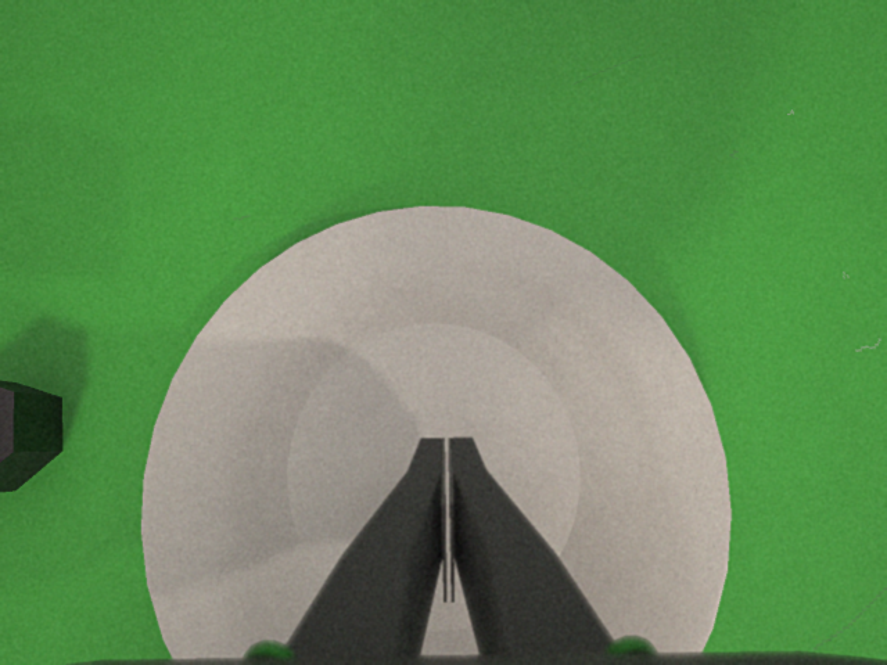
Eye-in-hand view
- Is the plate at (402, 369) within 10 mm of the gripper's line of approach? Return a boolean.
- False
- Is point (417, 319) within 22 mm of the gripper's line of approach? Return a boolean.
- False
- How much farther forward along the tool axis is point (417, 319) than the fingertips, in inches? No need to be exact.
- 2 in forward.
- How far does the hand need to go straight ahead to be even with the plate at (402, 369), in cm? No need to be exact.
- About 4 cm.
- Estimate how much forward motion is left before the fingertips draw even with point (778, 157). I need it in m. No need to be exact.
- Approx. 0.07 m.
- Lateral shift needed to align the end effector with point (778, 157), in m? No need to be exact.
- 0.12 m right or so.
